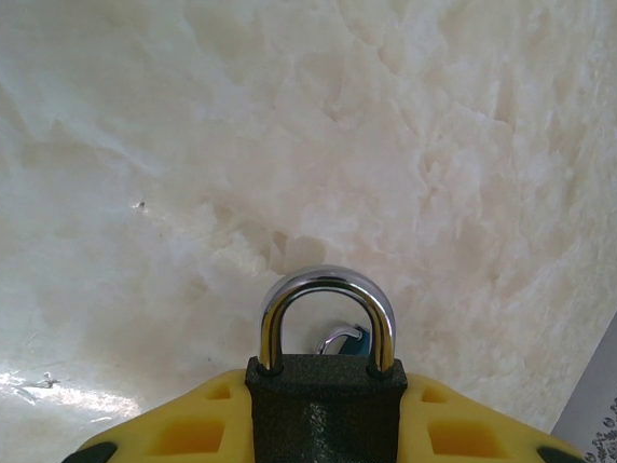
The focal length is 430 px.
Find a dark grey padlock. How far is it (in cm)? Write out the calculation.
Location: (325, 409)
Edges: (246, 379), (406, 379)
Apparent size = 406 - 246 = 160 px
True size ≈ 3.2 cm
Depth = focal length × true size / apparent size = 430 × 3.2 / 160 = 8.6 cm
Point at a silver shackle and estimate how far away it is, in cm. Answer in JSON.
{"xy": [325, 278], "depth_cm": 7.6}
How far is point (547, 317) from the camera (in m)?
0.48
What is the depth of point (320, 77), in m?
0.21
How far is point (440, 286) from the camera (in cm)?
32.7
